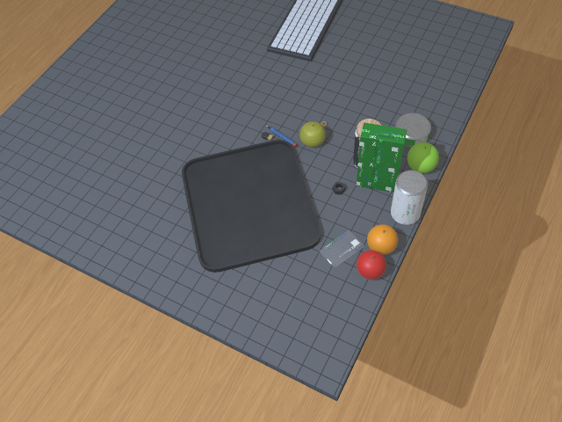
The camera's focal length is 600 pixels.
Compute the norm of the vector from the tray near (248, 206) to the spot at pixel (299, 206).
Approximately 12 cm.
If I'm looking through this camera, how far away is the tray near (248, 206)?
Approximately 138 cm.
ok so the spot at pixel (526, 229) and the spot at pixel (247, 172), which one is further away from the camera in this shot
The spot at pixel (526, 229).
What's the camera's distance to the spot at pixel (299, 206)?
Approximately 137 cm.
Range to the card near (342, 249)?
Approximately 131 cm.
